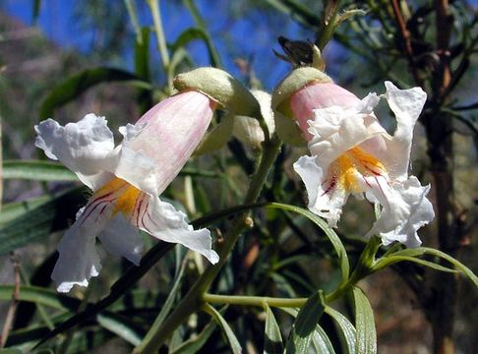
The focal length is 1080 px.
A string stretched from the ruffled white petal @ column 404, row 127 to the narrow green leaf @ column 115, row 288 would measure 5.6 cm.
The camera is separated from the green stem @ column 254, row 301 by 17.9 cm.
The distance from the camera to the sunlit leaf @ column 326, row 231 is 17.2 cm.
